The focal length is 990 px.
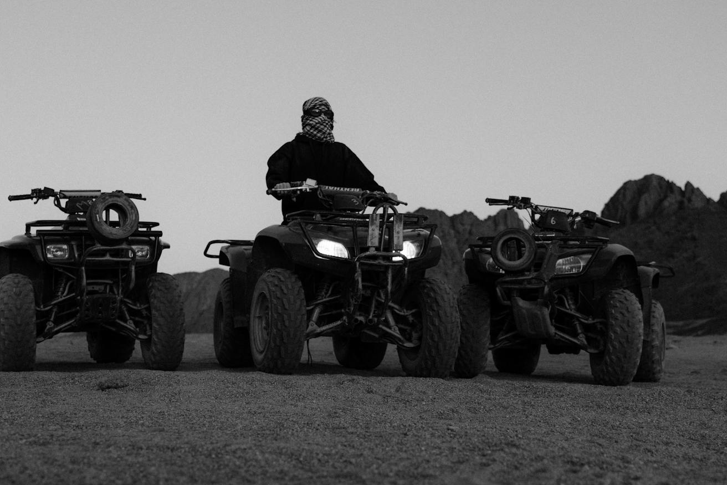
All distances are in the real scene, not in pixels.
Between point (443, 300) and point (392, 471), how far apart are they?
517cm

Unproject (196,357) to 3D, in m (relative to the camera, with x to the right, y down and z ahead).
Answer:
(-2.35, 1.62, 13.96)

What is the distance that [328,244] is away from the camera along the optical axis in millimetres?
8997

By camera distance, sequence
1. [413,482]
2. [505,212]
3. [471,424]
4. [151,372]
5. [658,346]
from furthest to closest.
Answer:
[505,212] → [658,346] → [151,372] → [471,424] → [413,482]

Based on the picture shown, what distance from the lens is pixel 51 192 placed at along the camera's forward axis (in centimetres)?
1052

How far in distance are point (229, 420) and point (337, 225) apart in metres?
3.62

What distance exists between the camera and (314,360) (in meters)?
14.1

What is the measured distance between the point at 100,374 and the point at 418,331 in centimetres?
299

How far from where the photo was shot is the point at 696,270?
42.7m

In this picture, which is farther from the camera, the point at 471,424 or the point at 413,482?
the point at 471,424

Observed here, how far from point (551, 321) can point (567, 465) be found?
5.58 meters

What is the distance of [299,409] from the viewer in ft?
21.3

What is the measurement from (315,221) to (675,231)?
4088 centimetres

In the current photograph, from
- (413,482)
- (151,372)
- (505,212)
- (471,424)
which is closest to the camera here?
(413,482)

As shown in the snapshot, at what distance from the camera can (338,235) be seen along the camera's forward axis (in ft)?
29.8

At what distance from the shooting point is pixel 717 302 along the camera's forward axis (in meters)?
39.1

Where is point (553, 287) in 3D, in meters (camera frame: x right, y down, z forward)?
(1.94, 0.46, 10.23)

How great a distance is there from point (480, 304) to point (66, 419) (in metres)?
5.63

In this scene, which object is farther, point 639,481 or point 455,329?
point 455,329

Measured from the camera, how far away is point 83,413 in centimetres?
605

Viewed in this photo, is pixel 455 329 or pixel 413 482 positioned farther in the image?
pixel 455 329

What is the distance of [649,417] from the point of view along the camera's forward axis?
6979 mm

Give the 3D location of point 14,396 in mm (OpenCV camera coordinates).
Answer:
(-2501, 1100, 7108)
